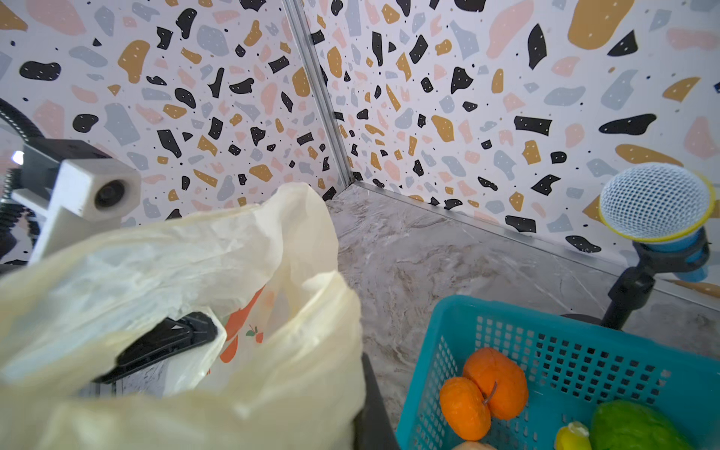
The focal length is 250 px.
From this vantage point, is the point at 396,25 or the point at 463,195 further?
the point at 463,195

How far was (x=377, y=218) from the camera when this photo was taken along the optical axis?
2.158ft

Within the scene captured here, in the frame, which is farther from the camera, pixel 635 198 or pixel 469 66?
pixel 469 66

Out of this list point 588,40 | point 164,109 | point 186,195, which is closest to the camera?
point 588,40

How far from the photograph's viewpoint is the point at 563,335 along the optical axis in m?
0.270

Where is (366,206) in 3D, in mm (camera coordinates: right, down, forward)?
(33, -44, 714)

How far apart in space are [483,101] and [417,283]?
328 millimetres

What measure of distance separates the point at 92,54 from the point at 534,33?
718 mm

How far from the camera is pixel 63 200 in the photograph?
0.460 ft

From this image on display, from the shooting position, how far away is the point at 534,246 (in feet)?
1.589

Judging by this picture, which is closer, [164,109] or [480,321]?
[480,321]

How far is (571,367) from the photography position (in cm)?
28.2

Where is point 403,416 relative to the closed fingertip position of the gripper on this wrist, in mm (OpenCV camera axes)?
(50, 131, 157)

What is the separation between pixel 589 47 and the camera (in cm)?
31.6

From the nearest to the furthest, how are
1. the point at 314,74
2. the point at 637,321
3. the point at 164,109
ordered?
the point at 637,321 → the point at 164,109 → the point at 314,74

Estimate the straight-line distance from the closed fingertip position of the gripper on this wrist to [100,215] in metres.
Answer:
0.168

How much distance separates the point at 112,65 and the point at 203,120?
160mm

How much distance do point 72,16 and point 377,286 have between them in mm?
686

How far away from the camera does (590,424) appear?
0.281m

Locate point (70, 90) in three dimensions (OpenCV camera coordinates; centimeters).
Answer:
(-49.7, -21.7, 44.0)

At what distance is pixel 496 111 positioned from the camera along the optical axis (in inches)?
17.02

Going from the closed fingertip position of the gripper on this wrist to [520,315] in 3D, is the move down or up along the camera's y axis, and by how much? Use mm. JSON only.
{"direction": "down", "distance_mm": 49}

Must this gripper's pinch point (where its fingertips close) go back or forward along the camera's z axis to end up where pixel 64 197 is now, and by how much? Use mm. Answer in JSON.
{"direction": "forward", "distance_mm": 46}

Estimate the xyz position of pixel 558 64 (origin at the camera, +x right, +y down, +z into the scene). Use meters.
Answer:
(0.280, -0.203, 0.345)

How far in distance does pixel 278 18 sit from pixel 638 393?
0.853m

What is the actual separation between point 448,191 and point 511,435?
1.432 feet

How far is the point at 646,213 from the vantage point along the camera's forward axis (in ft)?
0.554
